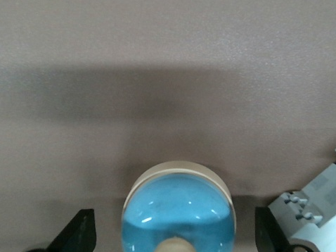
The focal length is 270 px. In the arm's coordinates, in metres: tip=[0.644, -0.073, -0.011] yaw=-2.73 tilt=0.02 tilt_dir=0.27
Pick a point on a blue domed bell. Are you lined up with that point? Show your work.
Blue domed bell: pixel (178, 226)
Spot straight below the gripper: (174, 212)
Offset right in the picture ~ 0.005 m
Offset up in the picture ~ 0.013 m, ignoring height (the point only appears below the landing spot because of the viewpoint)
Picture right, in the arm's axes = (cos(yaw), sin(yaw)) = (cos(-2.73), sin(-2.73)) = (-0.916, -0.400)
Picture up, in the arm's axes = (-sin(yaw), cos(yaw)) = (0.400, -0.916)
Move = offset right * picture right + offset up * picture up = 0.005 * (-0.916, -0.400) + 0.013 * (0.400, -0.916) = (0.001, -0.014) m
Target = tip + move = (0.644, -0.073) + (0.001, -0.014) = (0.645, -0.087) m
Distance to move = sqrt(0.001**2 + (-0.014)**2) = 0.014 m
Lined up (within 0.02 m)? 0.014 < 0.02, so yes
